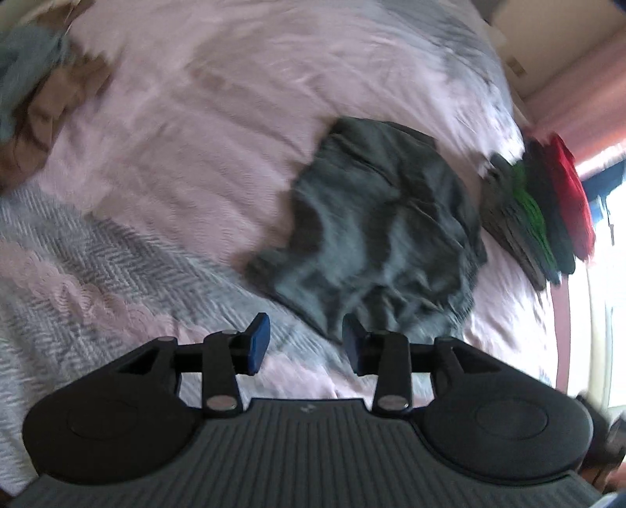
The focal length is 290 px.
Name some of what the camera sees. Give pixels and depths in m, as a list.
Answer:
- crumpled grey garment (384, 238): 0.356 m
- bed (164, 129): 0.280 m

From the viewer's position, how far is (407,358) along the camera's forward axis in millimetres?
79

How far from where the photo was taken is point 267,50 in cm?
39.8

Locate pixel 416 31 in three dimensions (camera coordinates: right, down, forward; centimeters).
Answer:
(40.5, -77.9, 79.1)

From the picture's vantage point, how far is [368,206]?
0.372 metres

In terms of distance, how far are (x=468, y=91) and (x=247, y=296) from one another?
0.969m

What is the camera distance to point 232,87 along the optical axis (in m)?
0.341

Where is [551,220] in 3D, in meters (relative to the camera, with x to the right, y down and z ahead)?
(0.527, -0.050, 0.455)

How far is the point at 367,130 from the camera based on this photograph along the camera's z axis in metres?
0.399

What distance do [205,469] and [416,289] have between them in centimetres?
35.0

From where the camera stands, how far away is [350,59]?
0.500 metres

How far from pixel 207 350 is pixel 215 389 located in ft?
0.071

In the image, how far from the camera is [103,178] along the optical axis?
0.763 ft

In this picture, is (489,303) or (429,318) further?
(489,303)

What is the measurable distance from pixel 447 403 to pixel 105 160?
0.328 meters

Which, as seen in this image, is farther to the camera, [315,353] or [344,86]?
[344,86]

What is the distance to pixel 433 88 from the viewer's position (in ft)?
2.108

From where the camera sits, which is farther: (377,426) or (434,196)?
(434,196)
